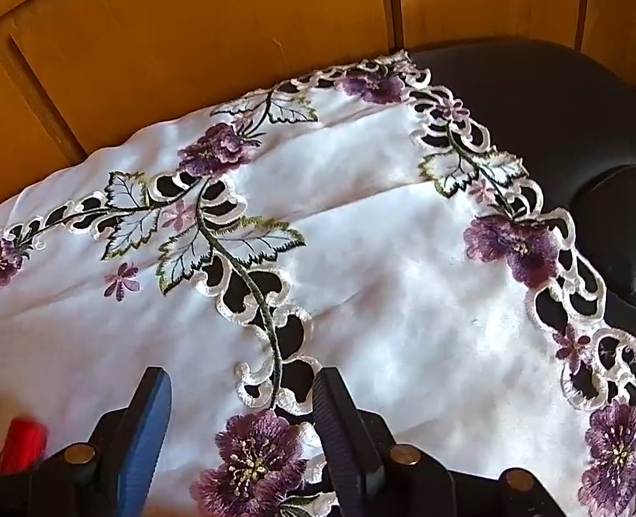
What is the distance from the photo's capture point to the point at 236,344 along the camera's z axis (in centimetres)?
20.7

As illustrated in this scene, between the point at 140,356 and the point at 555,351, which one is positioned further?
the point at 140,356

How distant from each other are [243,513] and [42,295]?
20.7cm

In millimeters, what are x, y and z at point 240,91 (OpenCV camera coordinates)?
(-77, -178, 396)

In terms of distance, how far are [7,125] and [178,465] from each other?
0.372 m

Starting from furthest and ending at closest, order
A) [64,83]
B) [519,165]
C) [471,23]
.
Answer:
[471,23]
[64,83]
[519,165]

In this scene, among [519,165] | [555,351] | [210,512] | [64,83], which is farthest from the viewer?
[64,83]

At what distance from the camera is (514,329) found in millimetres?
194

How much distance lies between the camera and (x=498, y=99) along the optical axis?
12.13 inches

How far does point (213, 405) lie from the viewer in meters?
0.188

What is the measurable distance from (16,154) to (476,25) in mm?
566

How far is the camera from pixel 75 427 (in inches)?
7.15

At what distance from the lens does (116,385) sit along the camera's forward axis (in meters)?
0.197

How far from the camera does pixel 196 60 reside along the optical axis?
351 mm

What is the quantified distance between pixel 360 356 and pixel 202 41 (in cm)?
32.4

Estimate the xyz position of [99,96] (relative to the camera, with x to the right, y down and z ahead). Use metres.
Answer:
(-0.211, -0.166, 0.335)

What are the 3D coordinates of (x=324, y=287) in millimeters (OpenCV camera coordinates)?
(4, 16, 221)

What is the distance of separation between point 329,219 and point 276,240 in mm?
35

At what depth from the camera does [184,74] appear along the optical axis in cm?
35.8

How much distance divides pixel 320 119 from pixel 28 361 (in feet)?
0.923

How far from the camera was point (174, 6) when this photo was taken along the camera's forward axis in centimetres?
30.2

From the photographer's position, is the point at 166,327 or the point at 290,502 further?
the point at 166,327

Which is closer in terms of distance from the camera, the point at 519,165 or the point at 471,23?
the point at 519,165
